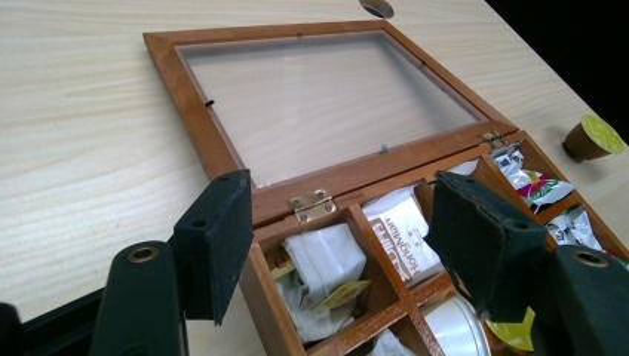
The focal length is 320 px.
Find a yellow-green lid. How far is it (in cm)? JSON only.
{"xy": [594, 137], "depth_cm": 34.3}
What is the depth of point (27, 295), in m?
0.160
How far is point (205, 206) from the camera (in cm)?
7.8
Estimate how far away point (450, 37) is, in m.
0.433
